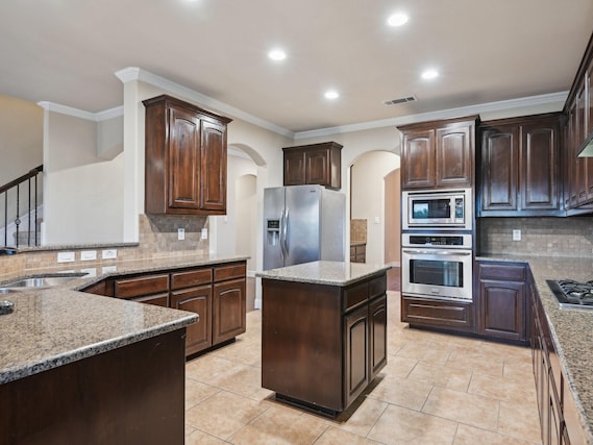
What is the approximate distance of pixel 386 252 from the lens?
29.2 feet

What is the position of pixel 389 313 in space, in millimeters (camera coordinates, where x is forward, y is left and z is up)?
(4990, -1299, -1265)

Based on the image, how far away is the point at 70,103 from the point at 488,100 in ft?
16.4

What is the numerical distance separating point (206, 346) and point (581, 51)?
4.13 m

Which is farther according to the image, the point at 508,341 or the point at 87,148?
the point at 87,148

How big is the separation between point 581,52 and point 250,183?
22.3ft

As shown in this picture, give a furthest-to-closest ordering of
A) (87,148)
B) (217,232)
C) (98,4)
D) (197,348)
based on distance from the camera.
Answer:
(217,232)
(87,148)
(197,348)
(98,4)

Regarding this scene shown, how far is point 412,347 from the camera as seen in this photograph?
358 centimetres

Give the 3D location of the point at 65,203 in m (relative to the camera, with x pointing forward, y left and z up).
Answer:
(4.70, 2.95, 0.24)

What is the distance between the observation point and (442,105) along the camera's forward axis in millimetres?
4301

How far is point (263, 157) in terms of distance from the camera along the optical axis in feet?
16.9

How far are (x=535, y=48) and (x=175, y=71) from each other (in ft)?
10.4

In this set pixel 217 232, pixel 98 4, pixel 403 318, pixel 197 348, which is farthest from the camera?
pixel 217 232

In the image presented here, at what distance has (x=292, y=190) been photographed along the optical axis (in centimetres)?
486

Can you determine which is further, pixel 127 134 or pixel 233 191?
pixel 233 191

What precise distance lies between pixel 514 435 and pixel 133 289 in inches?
108

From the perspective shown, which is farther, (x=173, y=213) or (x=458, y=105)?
(x=458, y=105)

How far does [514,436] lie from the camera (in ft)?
6.83

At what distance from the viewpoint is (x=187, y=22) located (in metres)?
2.65

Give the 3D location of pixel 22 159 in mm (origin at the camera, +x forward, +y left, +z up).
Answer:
(5461, 4039, 924)

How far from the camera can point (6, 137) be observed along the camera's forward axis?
531 centimetres

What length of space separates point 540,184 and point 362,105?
214 cm

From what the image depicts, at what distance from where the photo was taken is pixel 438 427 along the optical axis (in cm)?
219
